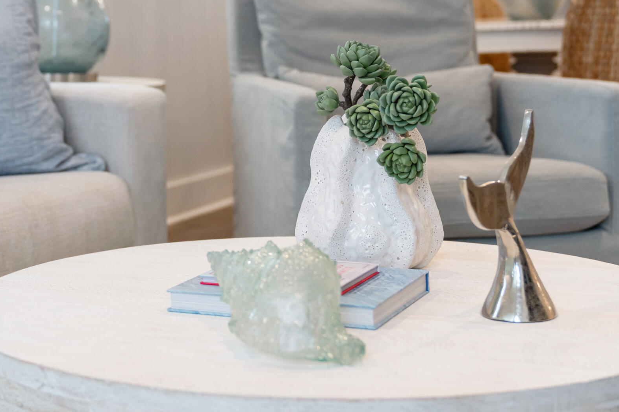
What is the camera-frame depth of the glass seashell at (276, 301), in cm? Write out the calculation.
Edge pixels: (208, 253), (364, 352)
Real size across the view ≈ 23.4 cm
Size in the image = √((364 - 208)² + (352 - 253)²) = 185 px
Focal length ≈ 1310 px
Depth = focal length × real size / size in the image = 1310 × 23.4 / 185 = 165.7 cm
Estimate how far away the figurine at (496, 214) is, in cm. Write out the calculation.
Edge pixels: (525, 111), (548, 320)
Real size across the view ≈ 28.5 cm
Size in the image = √((548 - 525)² + (320 - 111)²) = 210 px
Depth = focal length × real size / size in the image = 1310 × 28.5 / 210 = 177.8 cm
